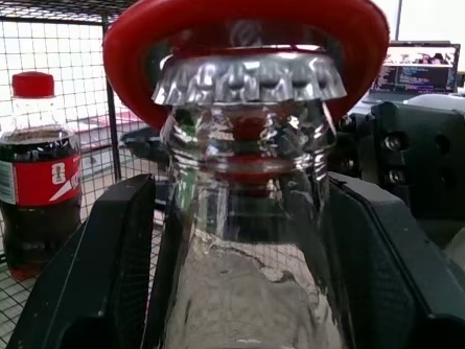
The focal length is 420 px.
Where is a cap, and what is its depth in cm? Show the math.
Pixel: (249, 79)
Endpoints: (160, 80), (339, 74)
Size in pixels = √((339 - 160)² + (80 - 74)²) = 179 px
Actual size ≈ 3.1 cm
Distance = focal length · actual size / size in pixels = 420 · 3.1 / 179 = 7.3 cm
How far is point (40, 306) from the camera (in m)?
0.060
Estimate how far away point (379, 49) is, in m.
0.069
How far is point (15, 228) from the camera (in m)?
0.326
